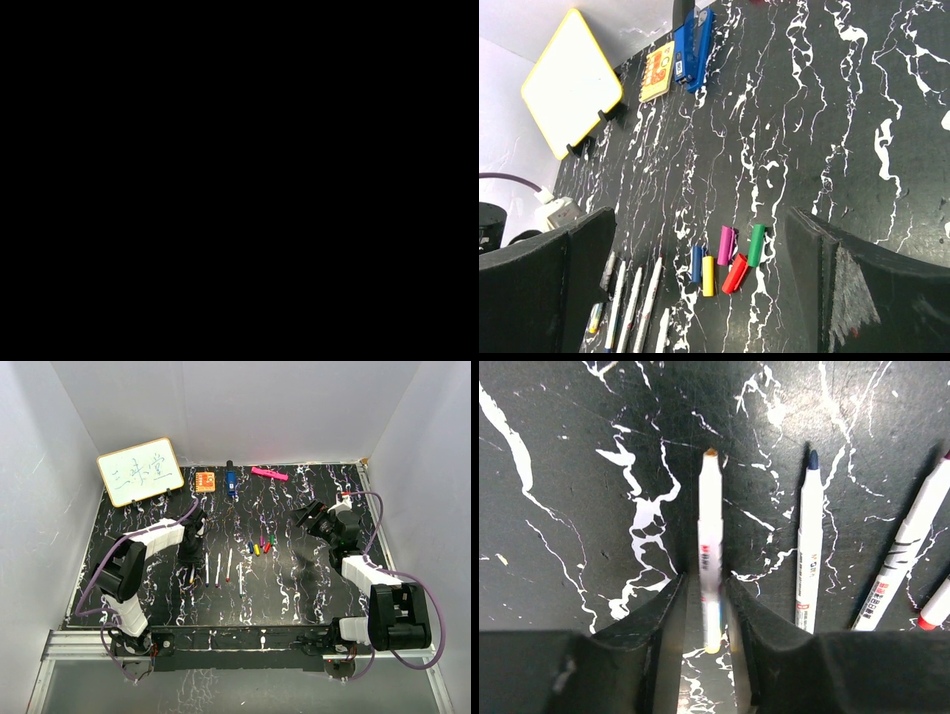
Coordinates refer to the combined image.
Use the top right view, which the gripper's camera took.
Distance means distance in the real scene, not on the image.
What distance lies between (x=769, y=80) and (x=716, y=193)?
0.15m

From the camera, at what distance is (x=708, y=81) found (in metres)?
0.43

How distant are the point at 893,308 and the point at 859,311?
1.6 cm

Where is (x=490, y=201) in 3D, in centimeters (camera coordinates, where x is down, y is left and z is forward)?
(5.5, 56.1, 71.4)

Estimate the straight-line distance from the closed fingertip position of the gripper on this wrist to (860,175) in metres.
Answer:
0.16

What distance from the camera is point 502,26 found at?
675 millimetres

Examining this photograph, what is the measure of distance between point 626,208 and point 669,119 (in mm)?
167

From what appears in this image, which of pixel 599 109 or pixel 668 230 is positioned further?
pixel 599 109

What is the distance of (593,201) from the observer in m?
0.59

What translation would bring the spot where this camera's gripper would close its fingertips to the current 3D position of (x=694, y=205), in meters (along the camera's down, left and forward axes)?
(0.016, 0.019, 0.228)

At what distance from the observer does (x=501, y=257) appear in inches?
3.12

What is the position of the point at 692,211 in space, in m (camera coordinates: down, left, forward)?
(0.043, 0.030, 0.376)

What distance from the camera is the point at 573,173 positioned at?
716mm

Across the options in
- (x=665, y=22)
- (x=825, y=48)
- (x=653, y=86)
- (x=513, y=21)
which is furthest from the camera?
(x=513, y=21)

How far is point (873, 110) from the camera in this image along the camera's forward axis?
0.25 metres

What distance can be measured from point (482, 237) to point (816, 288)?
0.36 meters

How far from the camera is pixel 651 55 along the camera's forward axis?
0.56 m

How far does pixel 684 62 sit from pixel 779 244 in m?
0.29

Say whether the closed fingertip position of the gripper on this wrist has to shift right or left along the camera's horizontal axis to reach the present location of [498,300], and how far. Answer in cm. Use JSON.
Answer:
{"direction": "left", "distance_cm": 4.1}

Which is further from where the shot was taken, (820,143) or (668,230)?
(668,230)

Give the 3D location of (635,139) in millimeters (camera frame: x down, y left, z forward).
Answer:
(-74, 148, 538)

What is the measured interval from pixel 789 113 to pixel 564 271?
27.1 cm

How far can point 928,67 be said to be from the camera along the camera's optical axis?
0.23 meters

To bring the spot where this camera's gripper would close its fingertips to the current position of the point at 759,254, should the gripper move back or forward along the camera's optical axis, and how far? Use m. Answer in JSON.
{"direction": "forward", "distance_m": 0.137}

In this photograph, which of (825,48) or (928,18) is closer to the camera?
(928,18)

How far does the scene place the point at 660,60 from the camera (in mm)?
531

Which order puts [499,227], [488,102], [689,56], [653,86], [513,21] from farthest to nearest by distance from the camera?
[488,102], [513,21], [653,86], [689,56], [499,227]
